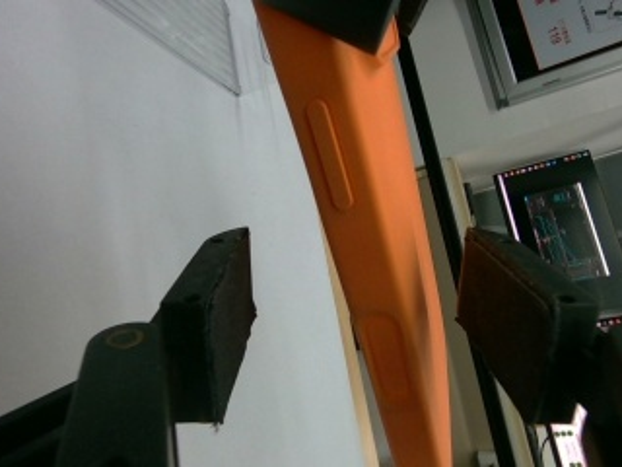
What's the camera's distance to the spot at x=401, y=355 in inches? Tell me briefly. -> Close to 3.4 in.
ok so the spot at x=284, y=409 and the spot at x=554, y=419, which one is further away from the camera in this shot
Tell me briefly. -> The spot at x=284, y=409, I'd say.
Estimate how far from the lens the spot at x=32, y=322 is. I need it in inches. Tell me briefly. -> Somewhere near 6.3 in.
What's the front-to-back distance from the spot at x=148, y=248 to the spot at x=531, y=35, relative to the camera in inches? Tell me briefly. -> 43.1 in behind.
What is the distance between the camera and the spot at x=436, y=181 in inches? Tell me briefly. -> Depth: 44.1 in.
